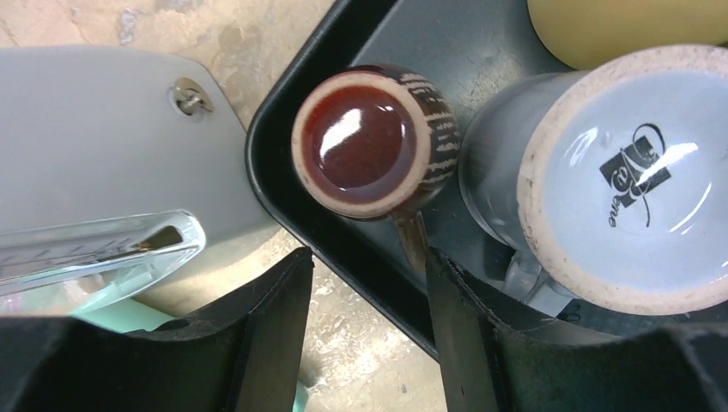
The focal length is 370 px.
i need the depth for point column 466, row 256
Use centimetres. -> 19.6 cm.
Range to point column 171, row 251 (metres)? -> 0.147 m.
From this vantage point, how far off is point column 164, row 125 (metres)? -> 0.153 m.
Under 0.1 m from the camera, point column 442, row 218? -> No.
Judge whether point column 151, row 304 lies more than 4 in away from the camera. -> Yes.
